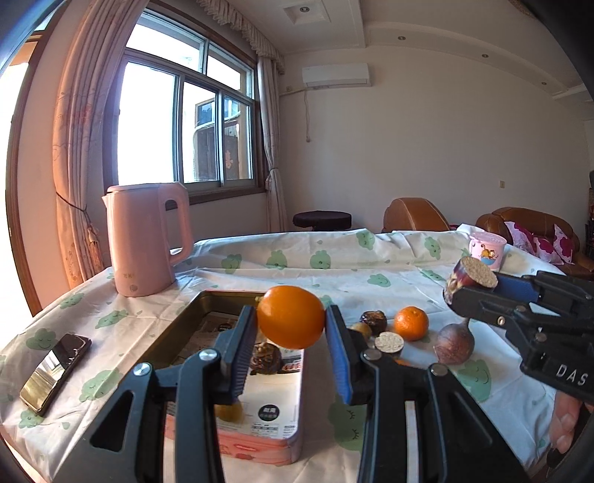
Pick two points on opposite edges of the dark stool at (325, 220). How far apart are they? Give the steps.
Real size ≈ 57.2 cm
Endpoints: (293, 220), (351, 220)
Size in the image = 351 - 293 = 58 px
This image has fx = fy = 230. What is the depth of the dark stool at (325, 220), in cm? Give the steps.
Depth = focal length * real size / size in the image = 230 * 57.2 / 58 = 226.8 cm
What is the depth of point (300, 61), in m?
2.089
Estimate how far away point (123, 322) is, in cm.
28.0
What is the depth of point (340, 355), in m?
0.081
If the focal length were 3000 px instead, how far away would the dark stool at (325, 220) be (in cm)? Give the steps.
Depth = focal length * real size / size in the image = 3000 * 57.2 / 58 = 2958.6 cm
